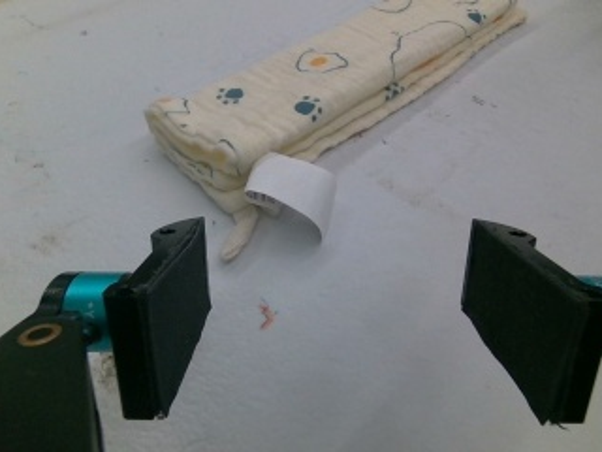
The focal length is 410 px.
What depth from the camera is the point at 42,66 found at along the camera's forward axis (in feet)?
0.904

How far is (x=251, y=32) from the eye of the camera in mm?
305

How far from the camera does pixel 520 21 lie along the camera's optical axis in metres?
0.308

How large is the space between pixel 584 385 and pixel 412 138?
179mm

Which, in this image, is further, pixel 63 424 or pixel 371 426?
pixel 371 426

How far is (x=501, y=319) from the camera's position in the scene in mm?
89

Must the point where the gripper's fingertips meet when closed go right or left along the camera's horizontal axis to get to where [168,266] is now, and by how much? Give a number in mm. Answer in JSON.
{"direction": "left", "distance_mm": 35}

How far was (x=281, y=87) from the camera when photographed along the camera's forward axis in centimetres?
22.0

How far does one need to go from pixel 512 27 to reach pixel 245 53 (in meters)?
0.204

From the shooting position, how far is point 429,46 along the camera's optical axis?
0.820ft

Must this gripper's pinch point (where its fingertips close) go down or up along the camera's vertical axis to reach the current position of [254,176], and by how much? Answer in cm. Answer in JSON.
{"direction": "up", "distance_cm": 2.9}

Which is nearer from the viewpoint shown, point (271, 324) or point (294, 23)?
point (271, 324)

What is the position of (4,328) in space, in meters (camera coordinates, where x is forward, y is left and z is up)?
(0.159, 0.117, -0.041)

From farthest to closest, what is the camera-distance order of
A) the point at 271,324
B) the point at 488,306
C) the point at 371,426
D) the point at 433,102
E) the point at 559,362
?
the point at 433,102 → the point at 271,324 → the point at 371,426 → the point at 488,306 → the point at 559,362

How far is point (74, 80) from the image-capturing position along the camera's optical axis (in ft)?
0.870

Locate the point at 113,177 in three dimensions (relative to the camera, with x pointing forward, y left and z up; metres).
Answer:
(0.210, 0.097, 0.025)

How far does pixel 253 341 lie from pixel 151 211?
84 millimetres

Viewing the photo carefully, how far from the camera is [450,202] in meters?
0.202

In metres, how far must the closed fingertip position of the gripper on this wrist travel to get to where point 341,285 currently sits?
0.062

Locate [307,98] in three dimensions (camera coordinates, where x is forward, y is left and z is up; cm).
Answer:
(20.9, -0.3, 6.5)

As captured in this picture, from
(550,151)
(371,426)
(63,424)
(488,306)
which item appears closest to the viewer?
(63,424)

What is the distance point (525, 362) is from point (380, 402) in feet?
0.245

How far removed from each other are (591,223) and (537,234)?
3.0 cm

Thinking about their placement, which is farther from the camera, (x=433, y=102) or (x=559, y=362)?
(x=433, y=102)

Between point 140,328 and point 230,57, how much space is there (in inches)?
9.98

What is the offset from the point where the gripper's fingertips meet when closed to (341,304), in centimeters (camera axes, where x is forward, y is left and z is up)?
(5.4, -0.8, -2.4)

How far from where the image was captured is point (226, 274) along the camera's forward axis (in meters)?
0.176
